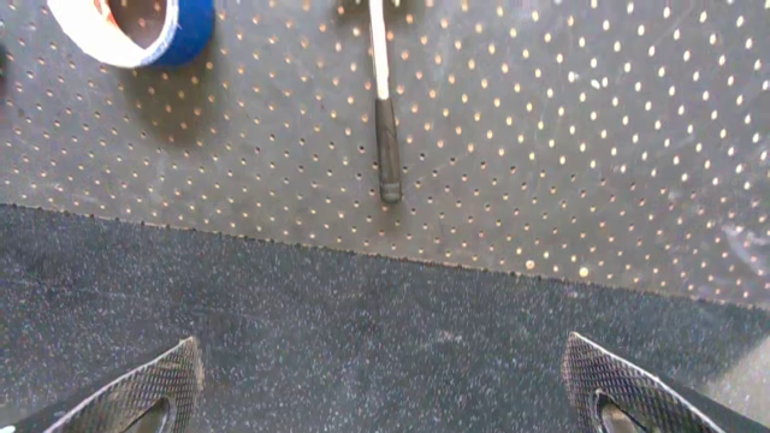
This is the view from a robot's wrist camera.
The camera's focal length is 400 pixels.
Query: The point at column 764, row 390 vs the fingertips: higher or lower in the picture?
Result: Lower.
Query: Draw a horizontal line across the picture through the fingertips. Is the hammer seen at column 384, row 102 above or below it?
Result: Above.
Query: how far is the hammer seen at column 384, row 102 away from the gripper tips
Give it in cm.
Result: Approx. 24.6 centimeters.
